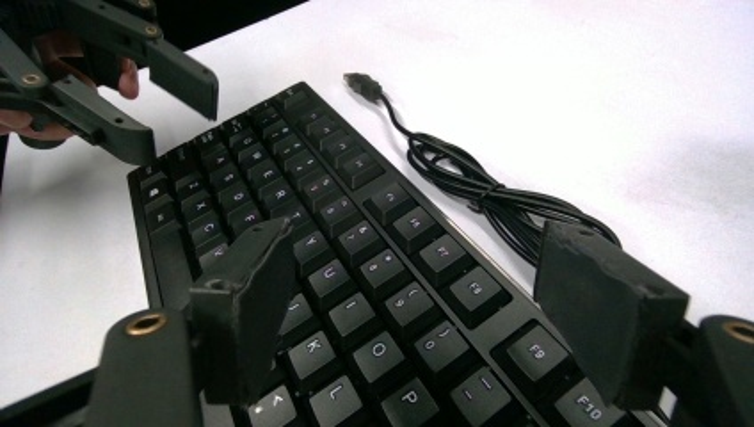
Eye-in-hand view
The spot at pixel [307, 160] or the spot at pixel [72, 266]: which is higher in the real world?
the spot at pixel [307, 160]
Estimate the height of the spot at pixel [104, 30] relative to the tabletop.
about 87mm
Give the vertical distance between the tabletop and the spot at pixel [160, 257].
about 16mm
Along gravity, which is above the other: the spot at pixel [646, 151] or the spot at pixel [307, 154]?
the spot at pixel [307, 154]
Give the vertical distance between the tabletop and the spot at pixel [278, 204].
about 19mm
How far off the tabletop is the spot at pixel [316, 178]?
about 19mm
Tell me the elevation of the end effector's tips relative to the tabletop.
about 57mm
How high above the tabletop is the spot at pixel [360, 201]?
about 18mm
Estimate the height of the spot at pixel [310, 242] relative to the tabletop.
about 20mm
